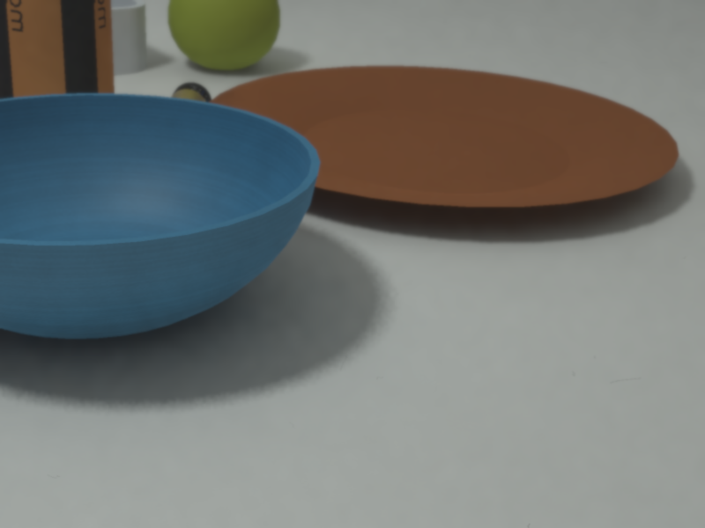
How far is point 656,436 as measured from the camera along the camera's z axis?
1.045 ft

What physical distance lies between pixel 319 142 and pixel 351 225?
0.101 metres

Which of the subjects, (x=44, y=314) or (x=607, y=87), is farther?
(x=607, y=87)

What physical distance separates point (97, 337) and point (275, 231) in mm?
65

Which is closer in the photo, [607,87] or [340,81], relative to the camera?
[340,81]

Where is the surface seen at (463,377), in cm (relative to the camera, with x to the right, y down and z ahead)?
(3.5, 3.6, 34.5)

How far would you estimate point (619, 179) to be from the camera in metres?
0.486

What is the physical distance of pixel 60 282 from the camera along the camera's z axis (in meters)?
0.304

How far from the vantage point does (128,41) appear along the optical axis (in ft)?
2.154

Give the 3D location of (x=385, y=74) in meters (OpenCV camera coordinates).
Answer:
(0.019, -0.110, 0.636)

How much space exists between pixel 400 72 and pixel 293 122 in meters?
0.103

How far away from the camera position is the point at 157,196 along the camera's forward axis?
43.1 cm

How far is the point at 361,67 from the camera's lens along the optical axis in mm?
640

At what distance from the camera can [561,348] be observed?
36.5cm

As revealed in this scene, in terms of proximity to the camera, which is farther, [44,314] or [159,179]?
[159,179]

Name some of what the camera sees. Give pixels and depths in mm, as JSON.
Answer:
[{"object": "bowl", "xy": [137, 193], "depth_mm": 432}]

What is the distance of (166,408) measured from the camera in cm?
31.9

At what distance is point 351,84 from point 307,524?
385 millimetres
